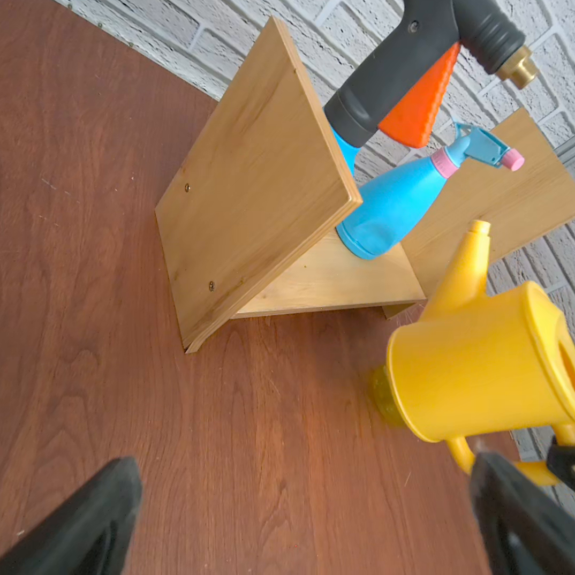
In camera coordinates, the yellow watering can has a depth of 24.7 cm.
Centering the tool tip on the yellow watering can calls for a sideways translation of 11.9 cm right.
